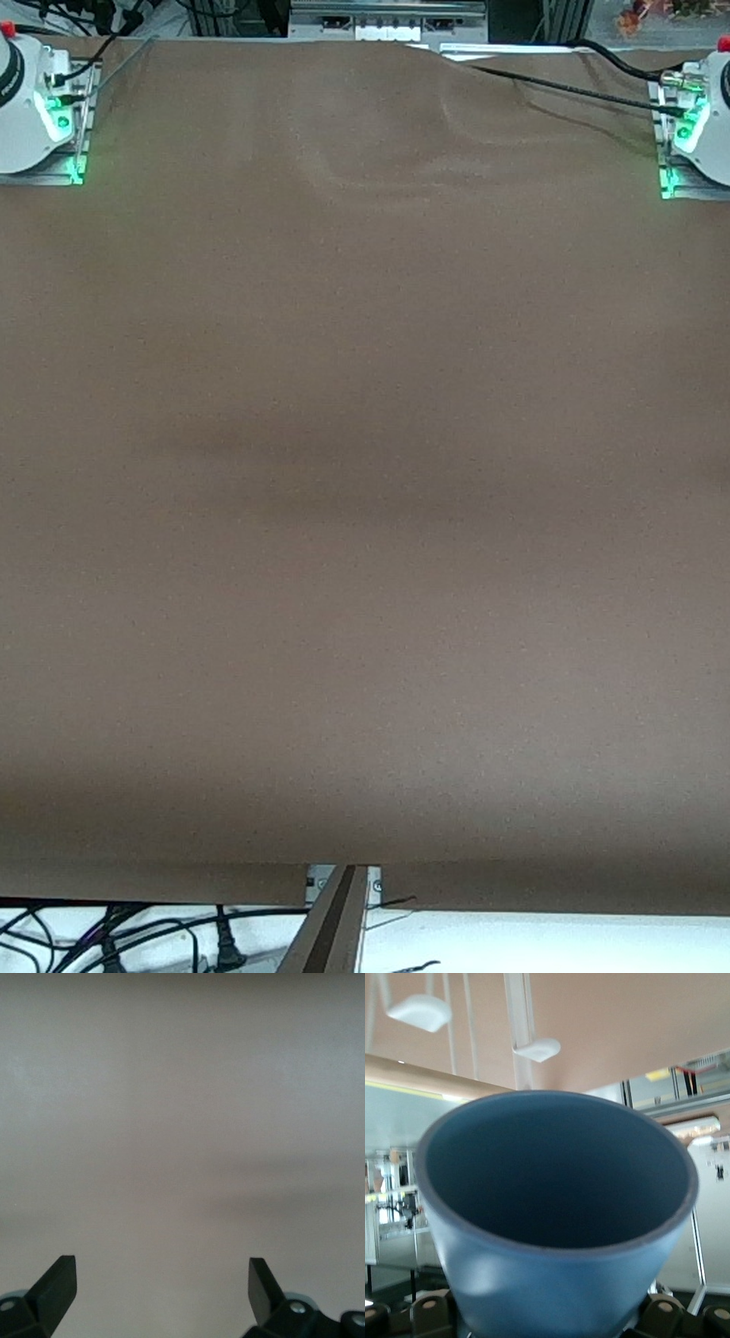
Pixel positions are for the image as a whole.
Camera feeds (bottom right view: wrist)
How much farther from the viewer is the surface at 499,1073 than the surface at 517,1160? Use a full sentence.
Subtracting the depth of the surface at 517,1160 from that of the surface at 499,1073 gives 48.6 cm.

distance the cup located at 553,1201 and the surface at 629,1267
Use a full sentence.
The distance of the cup located at 553,1201 from the surface at 629,1267 is about 7.0 cm.

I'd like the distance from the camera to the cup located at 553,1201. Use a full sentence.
The cup located at 553,1201 appears at a camera distance of 13.3 cm.

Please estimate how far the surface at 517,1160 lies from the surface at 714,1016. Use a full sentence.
The distance of the surface at 517,1160 from the surface at 714,1016 is about 49.5 cm.

